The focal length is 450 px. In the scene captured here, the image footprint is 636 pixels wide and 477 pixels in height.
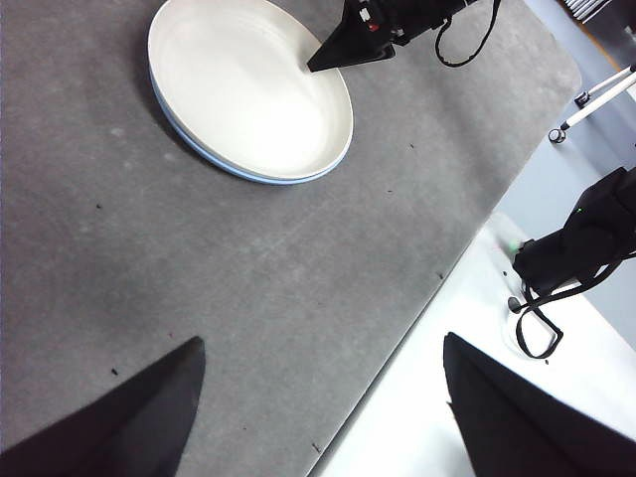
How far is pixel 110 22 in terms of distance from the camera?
1.337 ft

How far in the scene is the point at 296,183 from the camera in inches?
16.79

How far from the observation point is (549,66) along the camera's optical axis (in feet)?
2.579

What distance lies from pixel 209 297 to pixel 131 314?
0.057 m

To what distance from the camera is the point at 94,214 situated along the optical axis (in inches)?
13.28

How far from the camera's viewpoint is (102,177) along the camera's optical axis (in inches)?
13.81

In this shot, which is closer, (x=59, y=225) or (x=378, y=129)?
(x=59, y=225)

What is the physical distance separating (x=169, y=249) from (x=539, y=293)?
39.2 cm

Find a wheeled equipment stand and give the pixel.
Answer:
(586, 99)

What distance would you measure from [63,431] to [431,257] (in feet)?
1.435

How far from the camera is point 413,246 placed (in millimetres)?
479

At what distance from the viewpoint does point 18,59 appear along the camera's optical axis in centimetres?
35.4

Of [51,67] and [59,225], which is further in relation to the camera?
[51,67]

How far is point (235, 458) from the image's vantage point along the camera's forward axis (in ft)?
1.055

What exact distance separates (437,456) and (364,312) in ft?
0.454

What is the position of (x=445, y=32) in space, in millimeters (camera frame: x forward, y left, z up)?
(669, -177, 305)

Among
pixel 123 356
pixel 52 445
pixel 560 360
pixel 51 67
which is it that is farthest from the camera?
pixel 560 360

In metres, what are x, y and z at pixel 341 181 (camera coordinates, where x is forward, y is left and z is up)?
(0.467, -0.016, 0.060)
